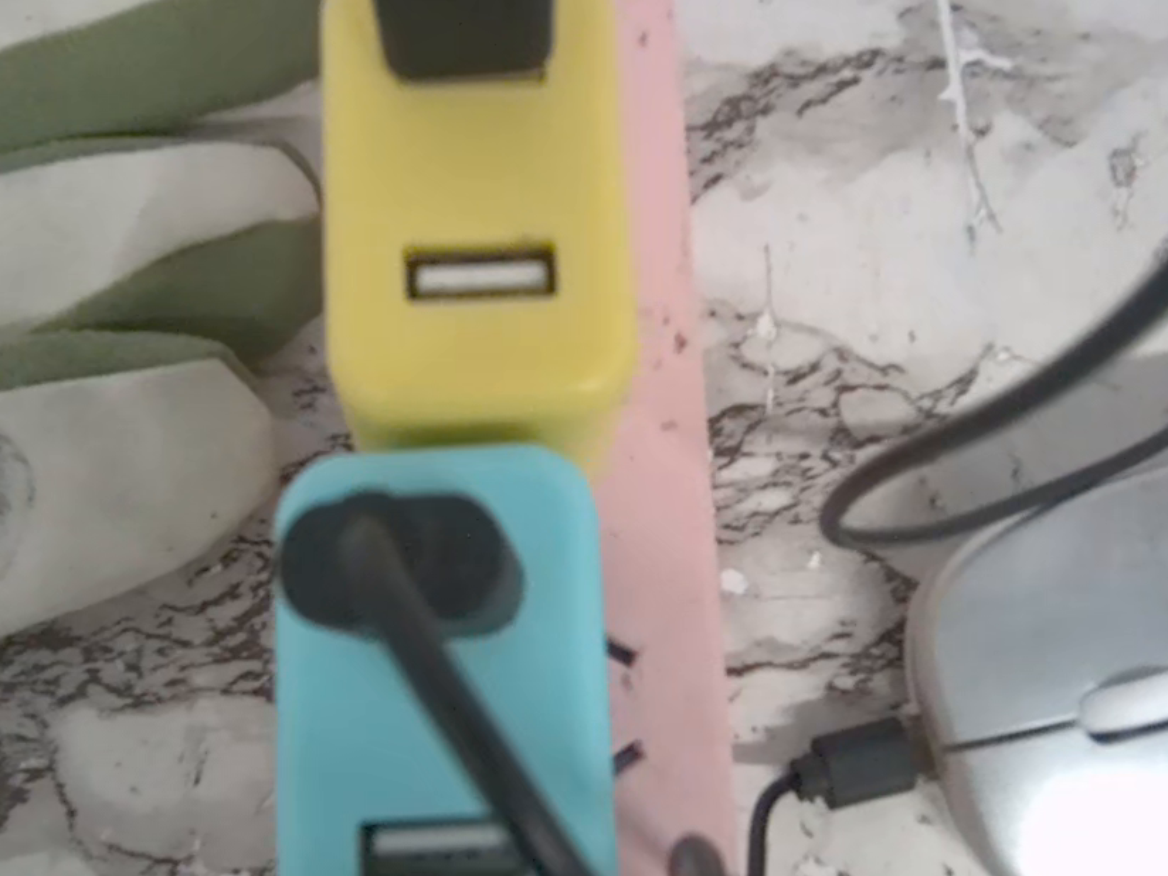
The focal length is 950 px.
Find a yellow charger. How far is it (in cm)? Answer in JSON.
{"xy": [478, 255], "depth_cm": 7.9}
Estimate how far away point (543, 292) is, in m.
0.080
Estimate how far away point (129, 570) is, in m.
0.135
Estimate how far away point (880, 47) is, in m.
0.167
